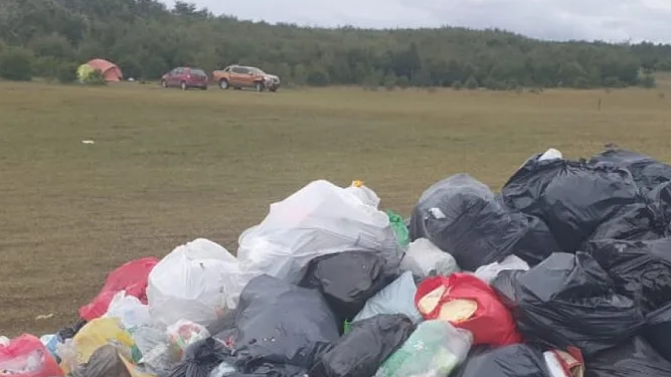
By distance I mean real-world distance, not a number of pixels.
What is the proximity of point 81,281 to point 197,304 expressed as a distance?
2.87m

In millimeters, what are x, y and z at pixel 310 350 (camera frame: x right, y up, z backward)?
(-105, -682, -3833)

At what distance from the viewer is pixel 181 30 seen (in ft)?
156

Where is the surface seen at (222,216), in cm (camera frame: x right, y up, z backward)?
(-122, -32, -1013)

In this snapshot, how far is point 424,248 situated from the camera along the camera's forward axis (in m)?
4.70

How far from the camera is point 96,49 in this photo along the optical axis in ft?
129

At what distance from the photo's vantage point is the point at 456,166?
14455mm

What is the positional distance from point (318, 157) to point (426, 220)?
1072cm

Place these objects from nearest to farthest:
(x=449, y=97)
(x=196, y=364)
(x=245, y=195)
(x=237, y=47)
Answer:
(x=196, y=364) < (x=245, y=195) < (x=449, y=97) < (x=237, y=47)

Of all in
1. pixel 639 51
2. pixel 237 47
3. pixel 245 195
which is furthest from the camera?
pixel 639 51

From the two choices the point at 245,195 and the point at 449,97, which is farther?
the point at 449,97

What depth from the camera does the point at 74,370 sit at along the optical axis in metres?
3.94

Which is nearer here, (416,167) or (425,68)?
(416,167)

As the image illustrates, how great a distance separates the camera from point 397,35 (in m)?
59.9

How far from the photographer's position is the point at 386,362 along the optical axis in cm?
353

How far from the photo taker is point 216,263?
4.80 metres

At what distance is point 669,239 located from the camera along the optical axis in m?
3.93

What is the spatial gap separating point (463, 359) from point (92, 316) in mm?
2567

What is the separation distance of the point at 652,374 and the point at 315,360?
4.47 ft

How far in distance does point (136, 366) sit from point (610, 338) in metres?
2.05

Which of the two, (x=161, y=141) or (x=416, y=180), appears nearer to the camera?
(x=416, y=180)

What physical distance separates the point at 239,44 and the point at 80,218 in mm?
34448

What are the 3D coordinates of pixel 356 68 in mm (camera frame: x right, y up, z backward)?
(997, 5356, -41929)
